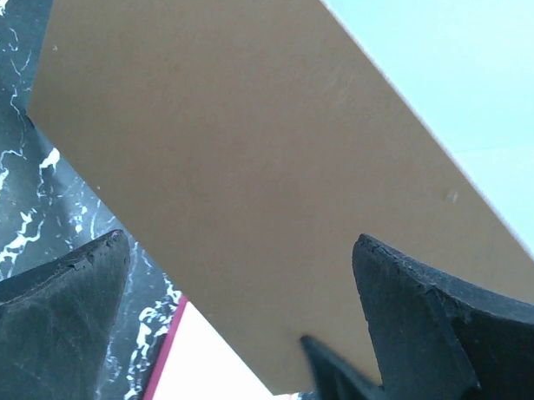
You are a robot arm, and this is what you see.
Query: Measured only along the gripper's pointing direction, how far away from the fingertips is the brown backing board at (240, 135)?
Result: 10.8 centimeters
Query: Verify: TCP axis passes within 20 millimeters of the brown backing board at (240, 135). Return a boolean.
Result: false
